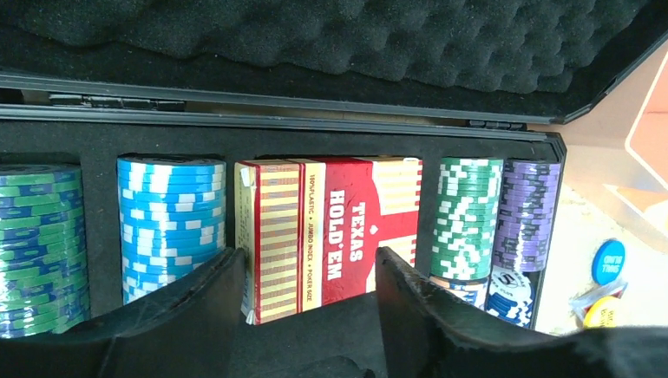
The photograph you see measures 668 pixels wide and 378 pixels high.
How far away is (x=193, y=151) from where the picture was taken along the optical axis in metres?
0.147

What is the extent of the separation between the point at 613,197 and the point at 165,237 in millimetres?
348

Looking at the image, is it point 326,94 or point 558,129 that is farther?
point 558,129

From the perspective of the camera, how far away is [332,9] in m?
0.149

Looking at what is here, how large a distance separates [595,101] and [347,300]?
192 millimetres

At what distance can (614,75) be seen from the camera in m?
0.217

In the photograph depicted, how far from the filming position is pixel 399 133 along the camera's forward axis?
187 millimetres

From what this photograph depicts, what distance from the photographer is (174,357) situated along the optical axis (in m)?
0.078

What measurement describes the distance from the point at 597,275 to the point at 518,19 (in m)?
0.324

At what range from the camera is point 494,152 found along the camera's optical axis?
8.65 inches

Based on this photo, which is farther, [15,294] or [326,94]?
[326,94]

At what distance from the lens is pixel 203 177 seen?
0.448 feet

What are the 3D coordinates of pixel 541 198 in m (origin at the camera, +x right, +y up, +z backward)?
(0.124, -0.006, -0.222)

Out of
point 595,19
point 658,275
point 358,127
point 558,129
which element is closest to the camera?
point 358,127

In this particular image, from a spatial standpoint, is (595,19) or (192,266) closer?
(192,266)

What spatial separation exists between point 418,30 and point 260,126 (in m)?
0.084

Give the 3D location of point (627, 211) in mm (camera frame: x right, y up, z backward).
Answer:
(262, -20, -333)

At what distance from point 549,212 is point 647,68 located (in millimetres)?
98

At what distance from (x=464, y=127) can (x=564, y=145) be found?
8.8 centimetres

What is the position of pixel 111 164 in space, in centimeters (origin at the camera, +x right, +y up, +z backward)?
(-8.2, 0.9, -13.6)

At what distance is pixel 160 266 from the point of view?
0.134m

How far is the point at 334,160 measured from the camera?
0.163 m

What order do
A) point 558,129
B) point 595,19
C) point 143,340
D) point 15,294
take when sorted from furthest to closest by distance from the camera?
1. point 558,129
2. point 595,19
3. point 15,294
4. point 143,340
